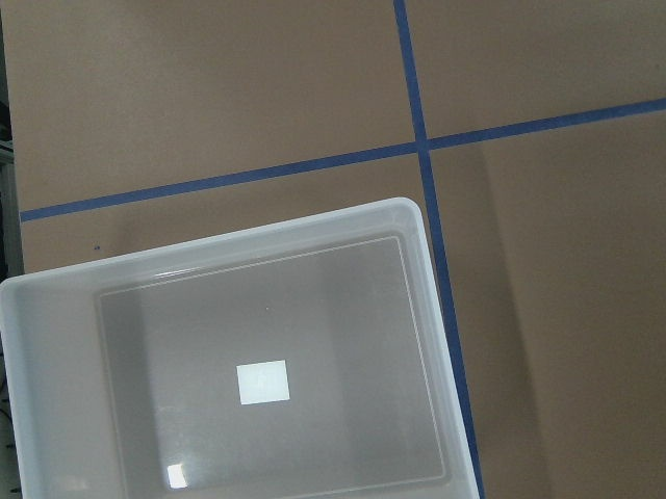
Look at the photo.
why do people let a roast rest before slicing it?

resting helps the meat hold on to its juices when it's cut.

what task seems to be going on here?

it's hard to say, but it may be setting up to put something in or take something out of a bin.

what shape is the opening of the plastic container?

a rectangle with rounded corners

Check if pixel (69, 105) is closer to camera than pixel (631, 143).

Nope

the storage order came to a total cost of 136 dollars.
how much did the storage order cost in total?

136 dollars

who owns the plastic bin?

can't tell from the photo

